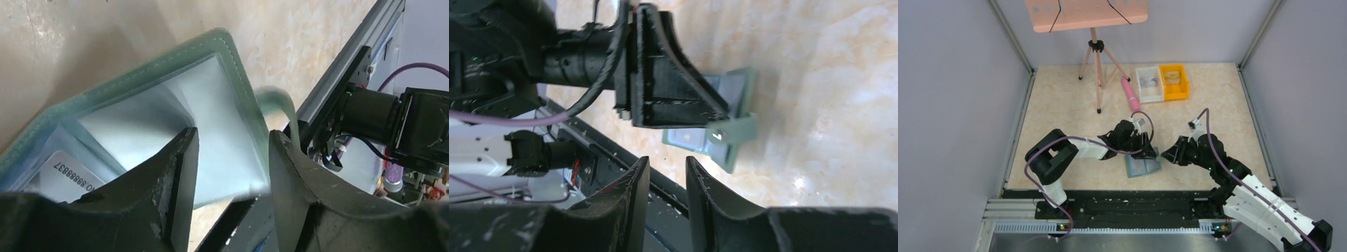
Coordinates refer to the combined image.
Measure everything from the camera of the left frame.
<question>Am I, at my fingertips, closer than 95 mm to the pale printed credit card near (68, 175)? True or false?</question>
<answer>true</answer>
